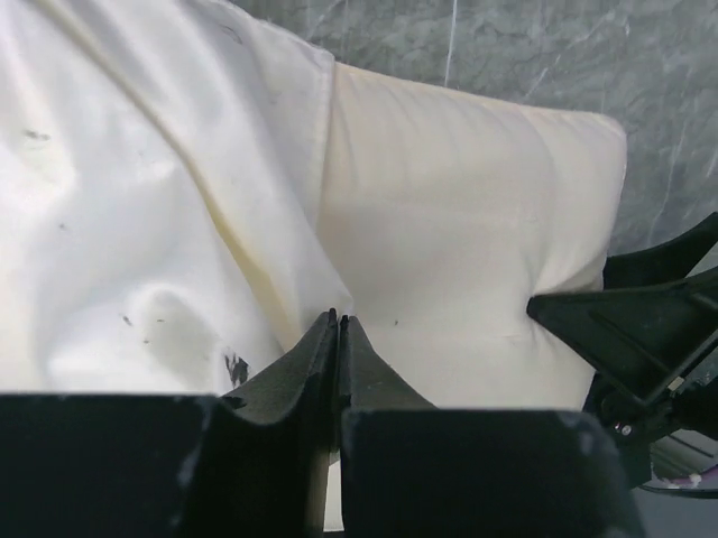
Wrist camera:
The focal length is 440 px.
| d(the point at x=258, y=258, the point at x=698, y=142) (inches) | 16.7 |
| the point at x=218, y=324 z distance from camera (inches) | 7.2 |
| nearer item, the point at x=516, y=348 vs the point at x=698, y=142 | point at x=516, y=348 |
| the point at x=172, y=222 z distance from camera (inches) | 7.3 |
